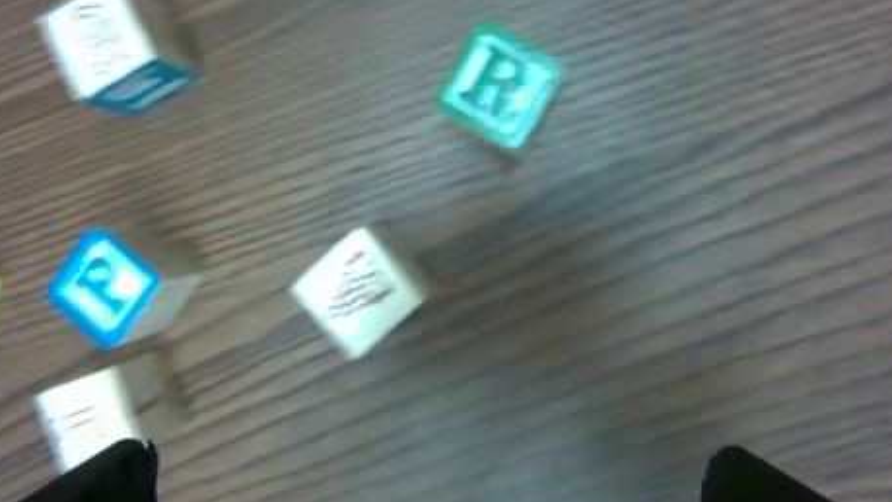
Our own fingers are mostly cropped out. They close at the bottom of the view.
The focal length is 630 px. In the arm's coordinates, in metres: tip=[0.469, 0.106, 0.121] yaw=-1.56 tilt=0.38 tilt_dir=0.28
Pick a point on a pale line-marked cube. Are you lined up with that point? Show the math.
Pale line-marked cube: pixel (358, 290)
Spot straight below the gripper: (487, 326)
Gap right in the image ≈ -0.039 m
Gap up in the image ≈ 0.015 m
Image right, in the arm's axes = (cos(yaw), sin(yaw)) = (cos(-1.56), sin(-1.56)) = (0.011, -1.000)
Image up, in the arm's axes = (-sin(yaw), cos(yaw)) = (1.000, 0.011)
Move = gap right × image right + gap up × image up = -0.039 × (0.011, -1.000) + 0.015 × (1.000, 0.011) = (0.015, 0.039) m
New position = tip + move = (0.469, 0.106) + (0.015, 0.039) = (0.484, 0.145) m
Distance to move = √(0.015² + 0.039²) = 0.042 m
Lined up (within 0.02 m)? 0.042 ≥ 0.02, so no
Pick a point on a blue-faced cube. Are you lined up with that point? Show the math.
Blue-faced cube: pixel (105, 285)
Spot straight below the gripper: (487, 326)
Gap right in the image ≈ -0.123 m
Gap up in the image ≈ 0.016 m
Image right, in the arm's axes = (cos(yaw), sin(yaw)) = (cos(-1.56), sin(-1.56)) = (0.011, -1.000)
Image up, in the arm's axes = (-sin(yaw), cos(yaw)) = (1.000, 0.011)
Move = gap right × image right + gap up × image up = -0.123 × (0.011, -1.000) + 0.016 × (1.000, 0.011) = (0.015, 0.123) m
New position = tip + move = (0.469, 0.106) + (0.015, 0.123) = (0.484, 0.229) m
Distance to move = √(0.015² + 0.123²) = 0.124 m
Lined up (within 0.02 m)? 0.124 ≥ 0.02, so no
